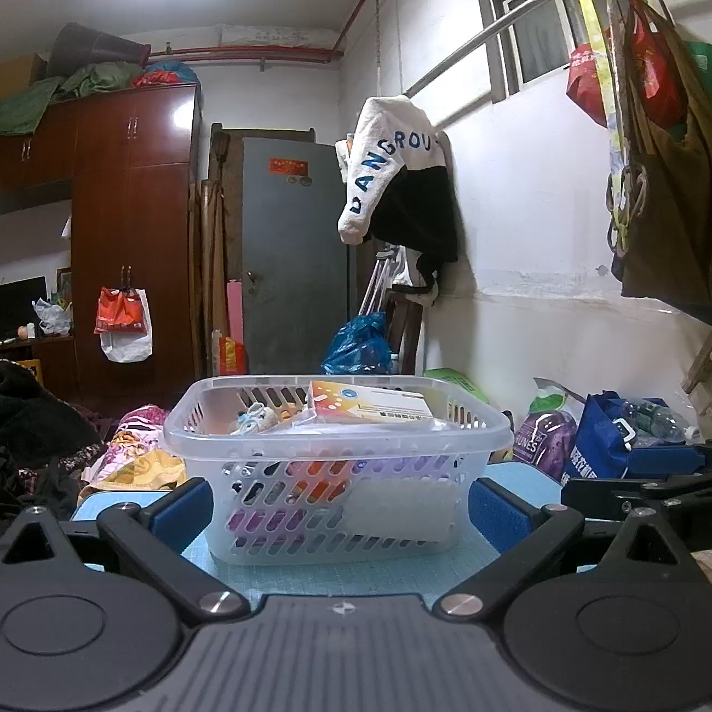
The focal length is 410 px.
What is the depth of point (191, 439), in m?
0.278
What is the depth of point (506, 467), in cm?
53.6
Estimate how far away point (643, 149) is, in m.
0.450
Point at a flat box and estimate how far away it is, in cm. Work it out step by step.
Pixel: (373, 408)
Endpoints: (311, 397), (429, 408)
Span in pixels = √((429 - 311)² + (408 - 397)²) = 119 px
Real span ≈ 12.3 cm
Distance from the camera = focal length × real span / span in pixels = 410 × 12.3 / 119 = 42.4 cm
